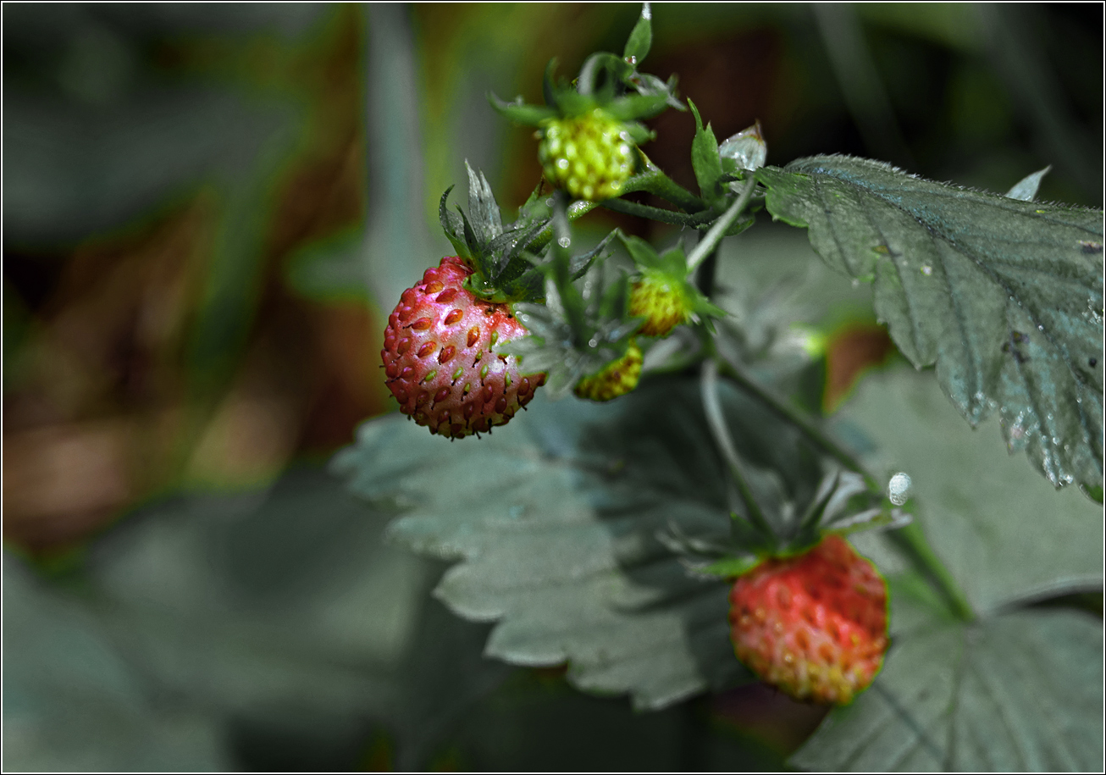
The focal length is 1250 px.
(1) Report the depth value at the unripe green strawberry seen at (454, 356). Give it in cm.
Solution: The depth is 8.4cm.
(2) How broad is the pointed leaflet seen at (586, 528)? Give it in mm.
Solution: Around 24mm, I'd say.
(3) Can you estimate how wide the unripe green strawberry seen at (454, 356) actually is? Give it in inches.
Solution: I'd say 0.4in.
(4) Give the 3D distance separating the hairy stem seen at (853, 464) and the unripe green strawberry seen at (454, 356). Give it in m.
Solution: Roughly 0.037m in a straight line.
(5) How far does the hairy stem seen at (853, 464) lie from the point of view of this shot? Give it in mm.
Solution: Somewhere near 101mm.
